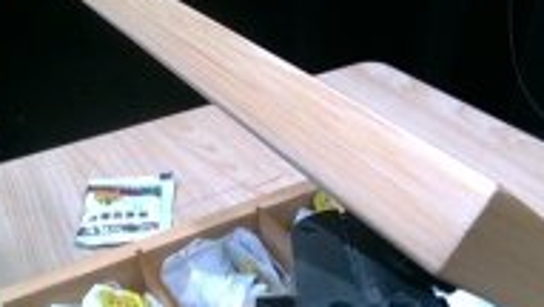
Q1. Point (294, 15) is how far from the camera? (Unit: cm) Number only.
A1. 130.8

Q2. Estimate the distance from the camera to point (388, 294). (Unit: cm) Number only.
A2. 8.2

Q3. Of point (542, 163) and point (331, 103), which sits deeper in the scene?
A3. point (542, 163)

